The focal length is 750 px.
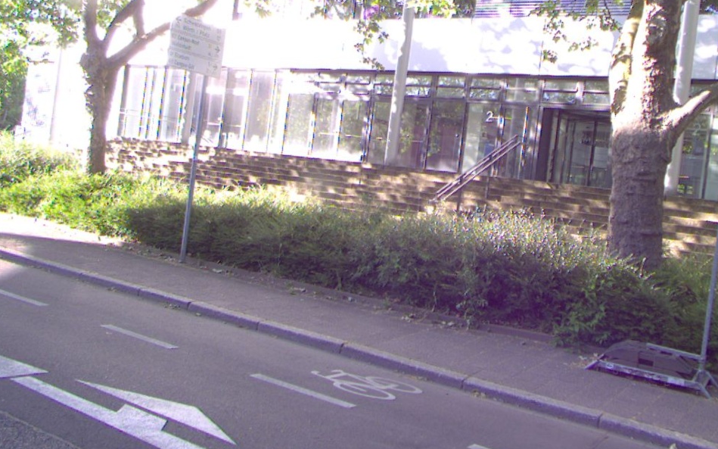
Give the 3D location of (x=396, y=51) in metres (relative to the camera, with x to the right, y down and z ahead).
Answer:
(1.31, -5.61, 24.97)

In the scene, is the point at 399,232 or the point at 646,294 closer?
the point at 646,294

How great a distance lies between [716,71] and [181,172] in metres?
15.3

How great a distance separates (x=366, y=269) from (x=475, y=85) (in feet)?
51.8

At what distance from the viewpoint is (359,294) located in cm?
995

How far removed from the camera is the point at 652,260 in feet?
27.6

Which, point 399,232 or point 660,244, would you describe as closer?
point 660,244

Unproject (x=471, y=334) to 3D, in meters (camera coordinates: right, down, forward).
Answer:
(1.31, 1.22, 8.61)

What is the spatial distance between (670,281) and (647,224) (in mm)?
697

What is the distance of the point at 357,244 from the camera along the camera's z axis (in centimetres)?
1040

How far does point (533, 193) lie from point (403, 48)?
5.64 meters

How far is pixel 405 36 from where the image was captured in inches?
796

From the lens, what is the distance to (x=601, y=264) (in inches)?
328

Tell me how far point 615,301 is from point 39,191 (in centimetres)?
1074

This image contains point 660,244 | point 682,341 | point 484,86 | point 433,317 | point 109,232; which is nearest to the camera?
point 682,341

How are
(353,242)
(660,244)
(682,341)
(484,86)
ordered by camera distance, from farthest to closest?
(484,86), (353,242), (660,244), (682,341)

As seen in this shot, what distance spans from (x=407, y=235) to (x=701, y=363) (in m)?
3.81

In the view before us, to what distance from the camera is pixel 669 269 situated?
8571 millimetres

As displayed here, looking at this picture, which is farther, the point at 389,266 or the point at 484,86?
the point at 484,86

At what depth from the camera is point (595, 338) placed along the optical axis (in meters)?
8.03

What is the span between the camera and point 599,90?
1017 inches

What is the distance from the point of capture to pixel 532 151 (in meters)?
22.3

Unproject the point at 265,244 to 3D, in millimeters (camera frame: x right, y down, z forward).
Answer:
(-1338, 273, 11037)
